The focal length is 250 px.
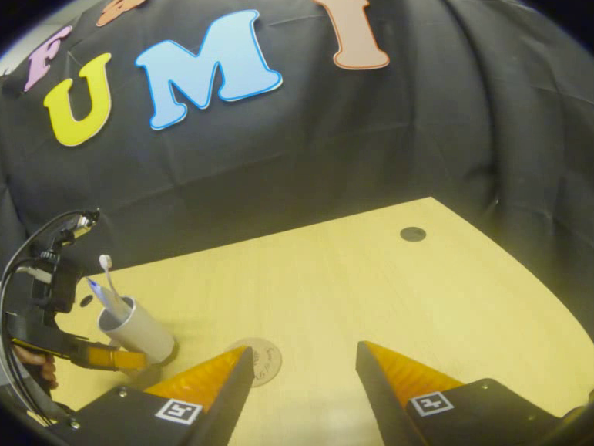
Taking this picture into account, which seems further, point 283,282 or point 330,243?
point 330,243

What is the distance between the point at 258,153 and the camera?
56.9 centimetres

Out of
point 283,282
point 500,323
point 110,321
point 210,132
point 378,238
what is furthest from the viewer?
point 210,132

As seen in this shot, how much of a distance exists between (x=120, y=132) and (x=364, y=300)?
75.5 cm

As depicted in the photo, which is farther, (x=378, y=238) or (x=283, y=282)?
(x=378, y=238)

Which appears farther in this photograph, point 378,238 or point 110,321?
point 378,238

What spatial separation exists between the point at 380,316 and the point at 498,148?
605 mm

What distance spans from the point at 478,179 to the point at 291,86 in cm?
58.6

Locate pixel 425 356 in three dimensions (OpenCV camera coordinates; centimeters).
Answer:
(15.8, 18.1, 23.0)

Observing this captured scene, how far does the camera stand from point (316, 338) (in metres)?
0.300

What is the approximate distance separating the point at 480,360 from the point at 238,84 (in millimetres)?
727

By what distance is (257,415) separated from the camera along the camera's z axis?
0.198 m

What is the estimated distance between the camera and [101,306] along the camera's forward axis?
0.442 m

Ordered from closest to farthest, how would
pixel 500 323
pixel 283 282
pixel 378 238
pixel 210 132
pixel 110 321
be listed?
pixel 500 323, pixel 110 321, pixel 283 282, pixel 378 238, pixel 210 132

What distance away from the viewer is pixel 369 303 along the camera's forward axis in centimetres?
33.9

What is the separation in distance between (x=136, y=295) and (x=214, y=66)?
64.3 centimetres

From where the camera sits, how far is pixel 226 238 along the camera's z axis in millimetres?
662

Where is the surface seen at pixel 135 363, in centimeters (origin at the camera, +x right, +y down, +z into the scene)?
(-20.8, 19.8, 21.4)

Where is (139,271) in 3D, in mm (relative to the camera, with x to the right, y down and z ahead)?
(-440, 145, 574)

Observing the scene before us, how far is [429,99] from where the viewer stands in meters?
0.497

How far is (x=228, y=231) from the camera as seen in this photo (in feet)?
2.144

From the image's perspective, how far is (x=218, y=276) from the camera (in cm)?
48.0

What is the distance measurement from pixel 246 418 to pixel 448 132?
30.75 inches
